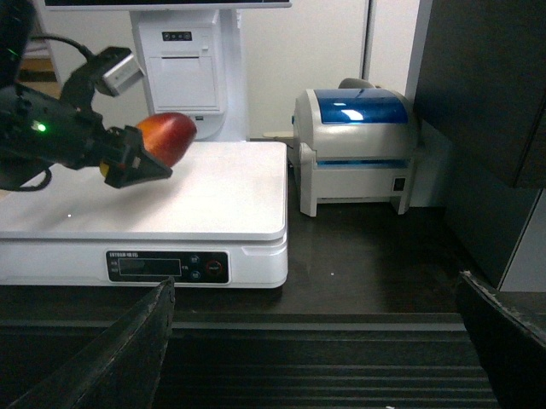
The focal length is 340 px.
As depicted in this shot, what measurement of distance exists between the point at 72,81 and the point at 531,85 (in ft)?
1.249

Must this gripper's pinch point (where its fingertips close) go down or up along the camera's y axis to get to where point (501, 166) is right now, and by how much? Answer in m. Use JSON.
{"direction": "up", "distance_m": 0.062}

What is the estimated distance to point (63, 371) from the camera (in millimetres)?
67

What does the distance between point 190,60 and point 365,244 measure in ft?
1.337

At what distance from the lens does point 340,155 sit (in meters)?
0.496

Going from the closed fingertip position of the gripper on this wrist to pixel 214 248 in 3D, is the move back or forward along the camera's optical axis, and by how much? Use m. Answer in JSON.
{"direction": "forward", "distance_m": 0.261}

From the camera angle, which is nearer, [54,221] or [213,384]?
[54,221]

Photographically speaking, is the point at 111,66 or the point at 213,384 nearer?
the point at 111,66

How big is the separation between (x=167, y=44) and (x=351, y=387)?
1.893 feet

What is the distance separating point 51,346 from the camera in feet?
1.318

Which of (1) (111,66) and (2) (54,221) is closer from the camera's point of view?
(1) (111,66)

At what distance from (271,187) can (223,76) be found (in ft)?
0.875

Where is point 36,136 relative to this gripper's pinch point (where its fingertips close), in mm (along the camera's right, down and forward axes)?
(-202, -83, 172)

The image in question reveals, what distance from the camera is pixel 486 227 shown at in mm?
423

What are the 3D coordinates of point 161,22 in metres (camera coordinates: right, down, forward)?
(-0.185, -0.301, 0.542)

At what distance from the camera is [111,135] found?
12.49 inches

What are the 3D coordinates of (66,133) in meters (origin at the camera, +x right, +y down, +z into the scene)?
(-0.178, -0.067, 0.288)

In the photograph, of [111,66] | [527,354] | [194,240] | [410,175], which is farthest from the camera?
[410,175]

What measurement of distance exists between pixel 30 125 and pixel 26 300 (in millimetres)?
232

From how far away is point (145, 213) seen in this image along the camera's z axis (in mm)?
390

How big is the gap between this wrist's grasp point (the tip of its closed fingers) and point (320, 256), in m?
0.371

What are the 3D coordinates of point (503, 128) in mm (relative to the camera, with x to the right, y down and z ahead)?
(187, -70, 286)

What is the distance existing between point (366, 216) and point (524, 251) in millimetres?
228

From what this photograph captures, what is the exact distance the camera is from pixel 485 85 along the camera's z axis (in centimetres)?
31.4

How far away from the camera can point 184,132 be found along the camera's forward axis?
1.472 feet

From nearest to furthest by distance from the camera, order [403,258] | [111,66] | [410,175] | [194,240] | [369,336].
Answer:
[111,66] < [194,240] < [369,336] < [403,258] < [410,175]

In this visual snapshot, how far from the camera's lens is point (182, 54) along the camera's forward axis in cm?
56.3
